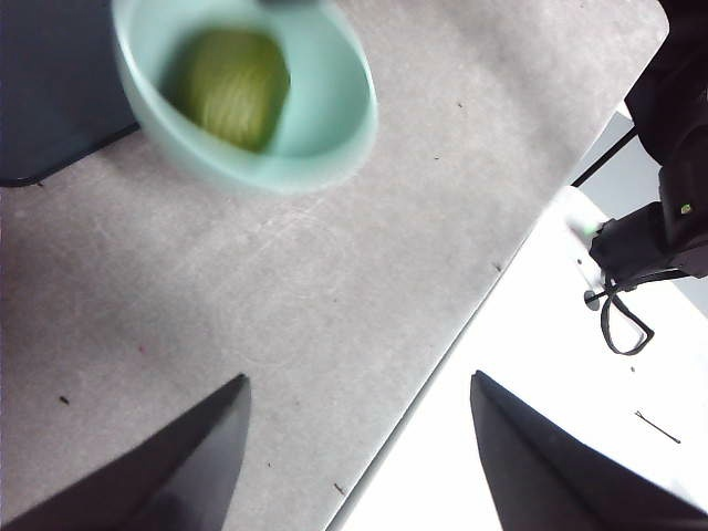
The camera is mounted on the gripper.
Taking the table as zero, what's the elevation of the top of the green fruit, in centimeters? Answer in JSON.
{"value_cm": 9.8}
